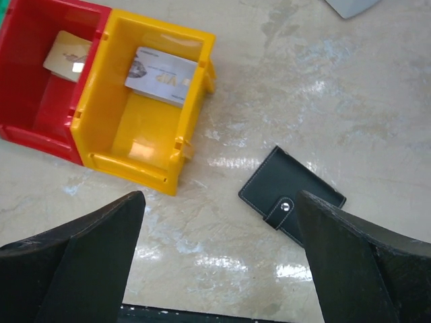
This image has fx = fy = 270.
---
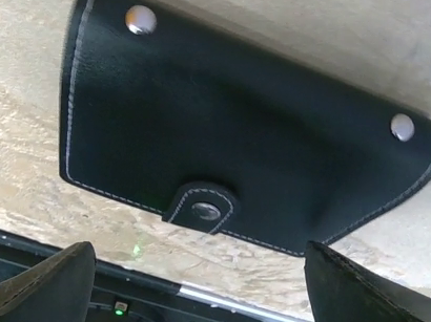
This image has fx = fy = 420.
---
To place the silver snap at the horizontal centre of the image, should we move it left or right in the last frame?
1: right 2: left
1
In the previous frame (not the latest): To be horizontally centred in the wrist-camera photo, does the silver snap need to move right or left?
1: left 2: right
1
